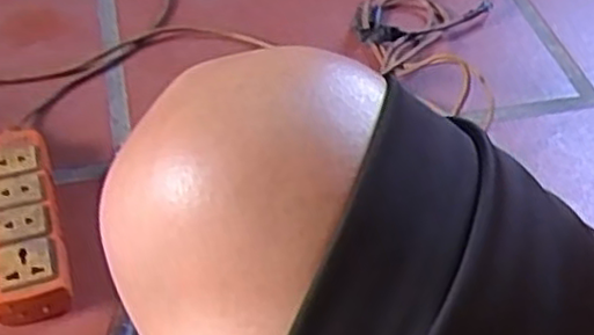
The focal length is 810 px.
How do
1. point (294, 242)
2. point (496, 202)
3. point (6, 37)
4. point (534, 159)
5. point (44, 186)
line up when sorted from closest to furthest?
point (294, 242)
point (496, 202)
point (44, 186)
point (534, 159)
point (6, 37)

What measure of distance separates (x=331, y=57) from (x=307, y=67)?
0.01 metres

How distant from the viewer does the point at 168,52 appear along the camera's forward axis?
927mm

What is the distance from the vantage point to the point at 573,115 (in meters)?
0.89

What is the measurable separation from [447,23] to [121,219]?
832mm

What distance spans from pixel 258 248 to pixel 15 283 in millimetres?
499

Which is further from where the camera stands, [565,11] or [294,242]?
[565,11]

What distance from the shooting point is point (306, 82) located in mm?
232

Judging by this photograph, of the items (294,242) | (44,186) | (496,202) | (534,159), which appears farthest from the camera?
(534,159)

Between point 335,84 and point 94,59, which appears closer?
point 335,84

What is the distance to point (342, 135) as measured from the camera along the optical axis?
0.23 metres

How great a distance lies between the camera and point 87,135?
0.84m

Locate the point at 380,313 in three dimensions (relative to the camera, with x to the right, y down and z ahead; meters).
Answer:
(0.023, 0.040, 0.220)

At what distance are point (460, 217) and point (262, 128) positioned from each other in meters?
0.06

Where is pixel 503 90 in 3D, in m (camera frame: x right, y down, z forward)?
(0.234, -0.087, 0.903)

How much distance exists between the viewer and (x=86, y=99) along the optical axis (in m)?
0.88

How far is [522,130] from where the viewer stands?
34.07 inches

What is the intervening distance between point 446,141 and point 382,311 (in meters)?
0.06

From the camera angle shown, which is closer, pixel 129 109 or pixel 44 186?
pixel 44 186

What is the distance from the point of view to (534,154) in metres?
0.84

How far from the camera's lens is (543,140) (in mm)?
855

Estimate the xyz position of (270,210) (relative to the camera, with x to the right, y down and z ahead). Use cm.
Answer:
(-0.7, 1.1, 21.6)

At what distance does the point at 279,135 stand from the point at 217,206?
0.084 feet
